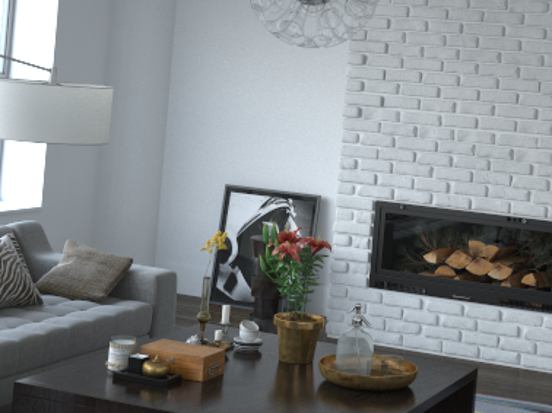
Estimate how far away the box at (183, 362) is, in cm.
490.9
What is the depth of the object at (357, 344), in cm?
505.2
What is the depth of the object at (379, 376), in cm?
499.3
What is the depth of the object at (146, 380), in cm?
476.3
